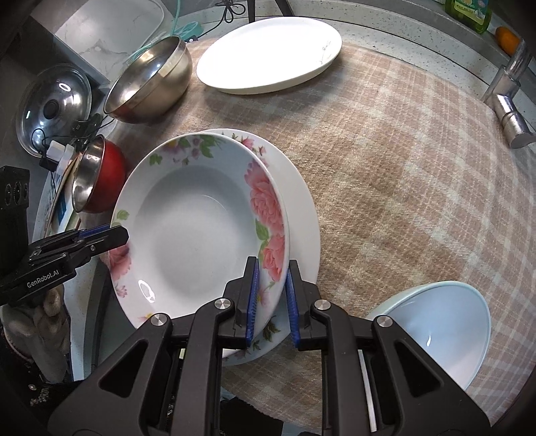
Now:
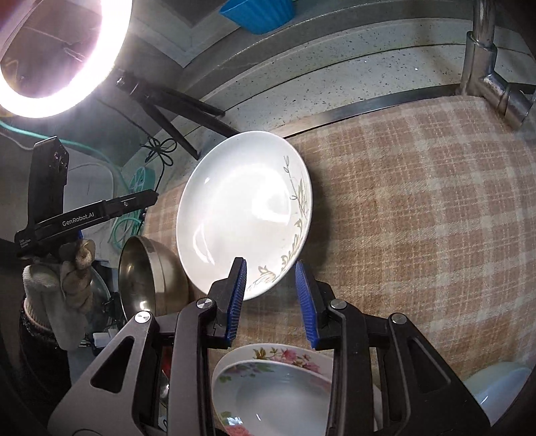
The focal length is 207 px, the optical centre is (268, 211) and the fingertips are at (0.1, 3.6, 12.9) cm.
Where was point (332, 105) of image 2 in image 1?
[379, 50]
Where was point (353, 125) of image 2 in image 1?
[386, 58]
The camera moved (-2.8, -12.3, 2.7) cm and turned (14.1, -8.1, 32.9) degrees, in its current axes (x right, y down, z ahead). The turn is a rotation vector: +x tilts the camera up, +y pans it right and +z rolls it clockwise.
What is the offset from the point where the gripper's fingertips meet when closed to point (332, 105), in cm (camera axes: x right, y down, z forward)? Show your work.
Same point in image 1: (379, 50)
Lens distortion: too large to triangulate
Depth by eye ≈ 23.8 cm
Right of the camera ≈ 8.4 cm
Down from the camera ≈ -14.1 cm
Offset = (right, down, depth) - fingertips = (8.4, -14.1, 23.8) - (0.1, 3.6, 12.9) = (8.3, -17.7, 10.9) cm
Between the fingers? no
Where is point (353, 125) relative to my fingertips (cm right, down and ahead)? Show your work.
Same point in image 1: (386, 58)
Lens distortion: too large to triangulate
Depth by eye ≈ 18.6 cm
Right of the camera ≈ 8.7 cm
Down from the camera ≈ -8.8 cm
Offset = (right, down, depth) - fingertips = (8.7, -8.8, 18.6) - (0.1, 3.6, 12.9) = (8.6, -12.4, 5.7) cm
Between the fingers? no
